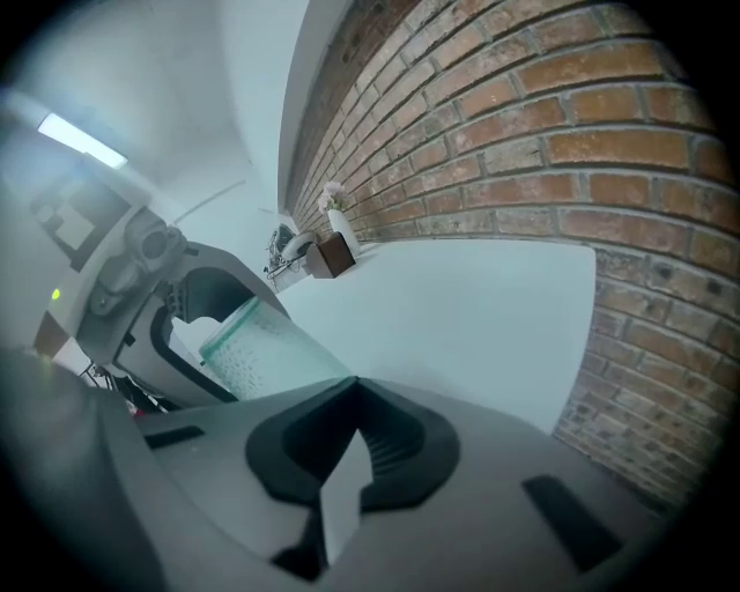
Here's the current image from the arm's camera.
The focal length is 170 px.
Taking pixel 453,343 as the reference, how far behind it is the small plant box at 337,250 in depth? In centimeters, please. About 37.2 centimeters.
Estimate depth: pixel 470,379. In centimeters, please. About 12.7 centimeters.
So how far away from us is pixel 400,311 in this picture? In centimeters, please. About 26.0 centimeters.
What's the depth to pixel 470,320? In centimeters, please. About 18.3 centimeters.
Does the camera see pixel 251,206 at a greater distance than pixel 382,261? Yes.
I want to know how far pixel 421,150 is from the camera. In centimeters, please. About 34.1 centimeters.
